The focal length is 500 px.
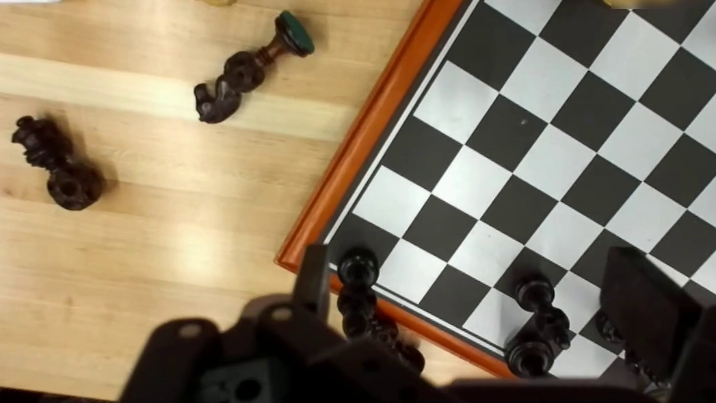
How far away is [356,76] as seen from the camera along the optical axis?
0.339 metres

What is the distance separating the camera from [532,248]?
0.353 m

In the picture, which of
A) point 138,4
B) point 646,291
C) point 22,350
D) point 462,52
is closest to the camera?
point 646,291

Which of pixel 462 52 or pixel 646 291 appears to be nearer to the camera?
pixel 646 291

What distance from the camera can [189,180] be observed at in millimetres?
371

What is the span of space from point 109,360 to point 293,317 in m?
0.398

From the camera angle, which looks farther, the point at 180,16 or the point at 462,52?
the point at 180,16

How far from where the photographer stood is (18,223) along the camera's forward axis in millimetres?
393

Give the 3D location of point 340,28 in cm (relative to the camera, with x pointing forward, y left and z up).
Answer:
(32.9, 1.1, 11.3)

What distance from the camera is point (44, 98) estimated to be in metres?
0.356

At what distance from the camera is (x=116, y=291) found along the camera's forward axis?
41.1 cm

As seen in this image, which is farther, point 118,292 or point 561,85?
point 118,292

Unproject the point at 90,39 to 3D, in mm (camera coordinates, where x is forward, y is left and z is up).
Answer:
(341, 176, 107)

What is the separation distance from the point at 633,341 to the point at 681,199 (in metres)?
0.244

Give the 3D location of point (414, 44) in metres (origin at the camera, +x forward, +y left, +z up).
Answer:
(0.316, -0.035, 0.099)

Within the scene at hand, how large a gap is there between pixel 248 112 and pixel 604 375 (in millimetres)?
337

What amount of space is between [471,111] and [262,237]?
0.180 meters

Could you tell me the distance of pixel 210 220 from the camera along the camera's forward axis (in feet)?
1.253

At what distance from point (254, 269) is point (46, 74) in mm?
196

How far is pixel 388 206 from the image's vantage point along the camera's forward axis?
34.7cm

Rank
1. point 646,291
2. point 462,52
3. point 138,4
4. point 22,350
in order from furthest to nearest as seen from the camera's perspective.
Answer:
point 22,350 → point 138,4 → point 462,52 → point 646,291

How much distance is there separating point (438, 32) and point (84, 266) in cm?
32.2

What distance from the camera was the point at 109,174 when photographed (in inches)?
14.73
